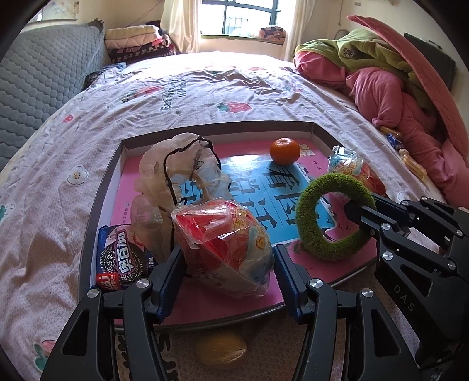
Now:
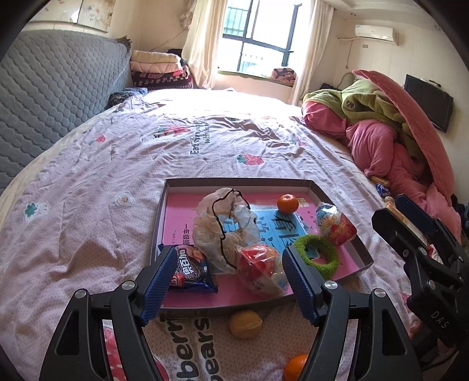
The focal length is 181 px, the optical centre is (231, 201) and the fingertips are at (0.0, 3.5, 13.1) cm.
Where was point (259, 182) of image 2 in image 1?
[245, 126]
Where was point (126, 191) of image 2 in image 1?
[78, 166]
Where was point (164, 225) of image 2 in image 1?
[116, 199]
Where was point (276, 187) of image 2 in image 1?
[268, 132]
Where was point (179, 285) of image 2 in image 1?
[115, 289]
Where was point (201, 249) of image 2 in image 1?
[146, 231]
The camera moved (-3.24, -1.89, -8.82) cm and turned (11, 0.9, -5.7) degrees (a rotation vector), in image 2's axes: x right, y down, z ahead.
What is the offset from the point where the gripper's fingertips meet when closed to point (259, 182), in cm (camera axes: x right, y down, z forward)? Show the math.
Match in image 1: (245, 126)
Lens distortion: too large to triangulate
Depth ≈ 34.9 cm
Right of the camera = (x - centre x) × depth / focal length = (259 - 231) × 34.9 / 181 = 5.4 cm
Down from the camera = (y - centre y) × depth / focal length = (182 - 201) × 34.9 / 181 = -3.7 cm
Offset = (right, down, depth) - fingertips = (5.4, -3.7, 34.9) - (0.0, 3.5, 13.1) = (5.4, -7.2, 21.8) cm
Is that point where the fingertips would close? no
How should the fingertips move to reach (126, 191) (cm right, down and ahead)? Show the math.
Match in image 1: (78, 166)
Lens distortion: too large to triangulate
Depth ≈ 28.8 cm
Right of the camera ≈ -19.1 cm
Down from the camera ≈ -1.7 cm
Offset = (right, down, depth) - fingertips = (-19.1, -1.7, 28.8) - (0.0, 3.5, 13.1) = (-19.1, -5.2, 15.7) cm
Is that point where the fingertips would close? no
